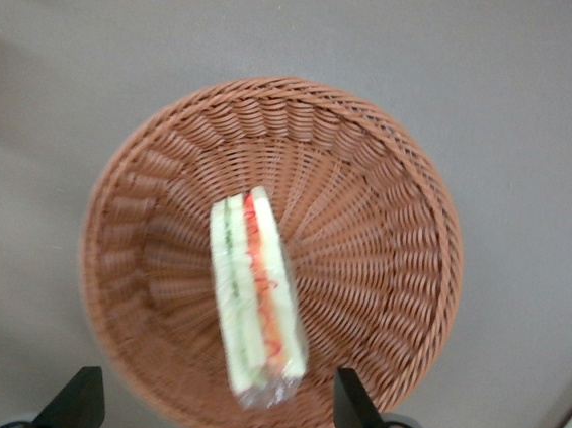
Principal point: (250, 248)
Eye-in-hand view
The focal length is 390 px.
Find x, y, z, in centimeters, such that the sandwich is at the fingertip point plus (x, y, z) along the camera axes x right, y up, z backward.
[1.5, 2.3, -9.5]
